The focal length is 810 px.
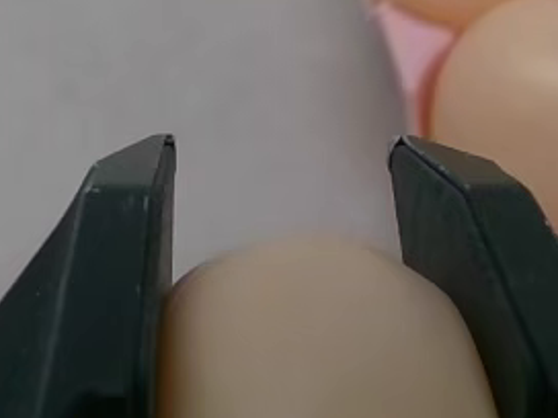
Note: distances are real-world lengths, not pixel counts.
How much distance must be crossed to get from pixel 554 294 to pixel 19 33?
0.15m

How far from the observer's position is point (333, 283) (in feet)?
0.25

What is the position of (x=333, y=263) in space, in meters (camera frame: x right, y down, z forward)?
(0.005, 0.005, 0.078)

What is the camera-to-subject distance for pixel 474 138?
0.14 meters

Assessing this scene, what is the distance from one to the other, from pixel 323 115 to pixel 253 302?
0.11 metres

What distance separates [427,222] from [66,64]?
0.11 m

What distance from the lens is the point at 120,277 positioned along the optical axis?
69 millimetres

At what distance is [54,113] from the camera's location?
17.2cm

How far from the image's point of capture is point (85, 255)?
71 millimetres

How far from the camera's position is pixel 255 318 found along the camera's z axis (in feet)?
0.24

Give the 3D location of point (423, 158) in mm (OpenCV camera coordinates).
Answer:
(18, -7, 105)

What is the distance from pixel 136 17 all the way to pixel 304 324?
132 millimetres

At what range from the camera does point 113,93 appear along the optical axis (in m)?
0.17

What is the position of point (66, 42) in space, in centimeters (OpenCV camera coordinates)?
(-4.9, -3.9, 18.2)

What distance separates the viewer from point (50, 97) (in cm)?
17.4

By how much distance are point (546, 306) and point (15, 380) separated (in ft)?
0.14

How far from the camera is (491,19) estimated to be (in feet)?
0.47
